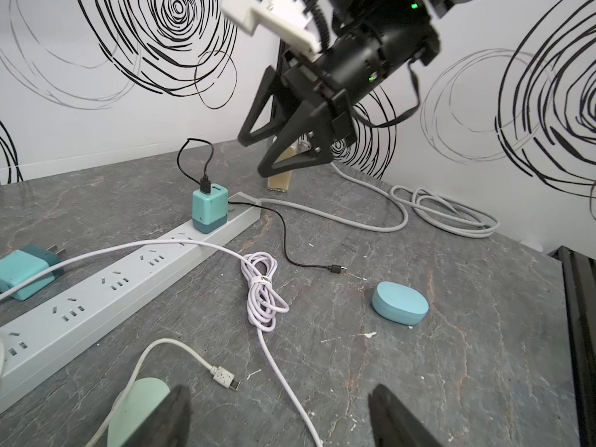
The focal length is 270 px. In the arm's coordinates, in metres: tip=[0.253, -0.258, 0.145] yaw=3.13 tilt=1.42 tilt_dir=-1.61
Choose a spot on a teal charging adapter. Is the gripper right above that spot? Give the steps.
Teal charging adapter: pixel (28, 260)
Spot straight below the gripper: below the image
Gap right in the image ≈ -0.232 m
Gap up in the image ≈ 0.160 m
Image right, in the arm's axes = (cos(yaw), sin(yaw)) = (cos(3.13), sin(3.13)) = (-1.000, 0.012)
Image up, in the arm's axes = (-sin(yaw), cos(yaw)) = (-0.012, -1.000)
Move = gap right × image right + gap up × image up = -0.232 × (-1.000, 0.012) + 0.160 × (-0.012, -1.000) = (0.230, -0.163) m
Goal = tip + move = (0.253, -0.258) + (0.230, -0.163) = (0.483, -0.421) m
Length of the move = √(0.230² + (-0.163)²) = 0.282 m
Lined up (within 0.02 m)? 0.282 ≥ 0.02, so no
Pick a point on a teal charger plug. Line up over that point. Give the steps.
Teal charger plug: pixel (209, 203)
Spot straight below the gripper: below the image
Gap right in the image ≈ -0.068 m
Gap up in the image ≈ 0.228 m
Image right, in the arm's axes = (cos(yaw), sin(yaw)) = (cos(3.13), sin(3.13)) = (-1.000, 0.012)
Image up, in the arm's axes = (-sin(yaw), cos(yaw)) = (-0.012, -1.000)
Move = gap right × image right + gap up × image up = -0.068 × (-1.000, 0.012) + 0.228 × (-0.012, -1.000) = (0.065, -0.229) m
Goal = tip + move = (0.253, -0.258) + (0.065, -0.229) = (0.318, -0.487) m
Length of the move = √(0.065² + (-0.229)²) = 0.238 m
Lined up before the move (within 0.02 m)? 0.238 ≥ 0.02, so no
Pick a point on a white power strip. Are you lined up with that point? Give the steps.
White power strip: pixel (47, 336)
Spot straight below the gripper: below the image
Gap right in the image ≈ -0.162 m
Gap up in the image ≈ 0.082 m
Image right, in the arm's axes = (cos(yaw), sin(yaw)) = (cos(3.13), sin(3.13)) = (-1.000, 0.012)
Image up, in the arm's axes = (-sin(yaw), cos(yaw)) = (-0.012, -1.000)
Move = gap right × image right + gap up × image up = -0.162 × (-1.000, 0.012) + 0.082 × (-0.012, -1.000) = (0.161, -0.084) m
Goal = tip + move = (0.253, -0.258) + (0.161, -0.084) = (0.414, -0.342) m
Length of the move = √(0.161² + (-0.084)²) = 0.182 m
Lined up (within 0.02 m)? 0.182 ≥ 0.02, so no
